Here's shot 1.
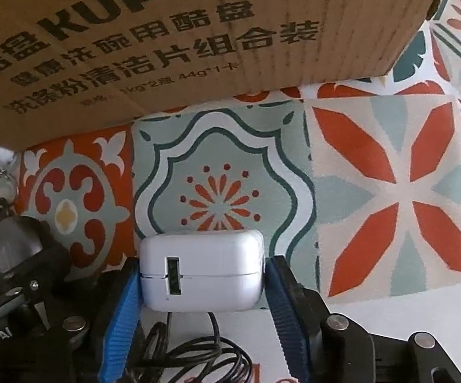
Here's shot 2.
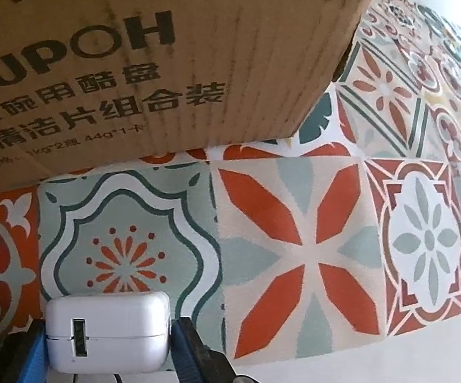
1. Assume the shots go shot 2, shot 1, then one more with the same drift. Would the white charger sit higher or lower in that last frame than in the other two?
higher
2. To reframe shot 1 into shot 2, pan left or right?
right
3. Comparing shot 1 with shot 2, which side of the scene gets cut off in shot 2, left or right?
left
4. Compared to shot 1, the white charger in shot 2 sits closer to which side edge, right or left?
left
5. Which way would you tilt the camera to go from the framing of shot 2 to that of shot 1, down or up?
down
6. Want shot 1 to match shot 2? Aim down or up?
up
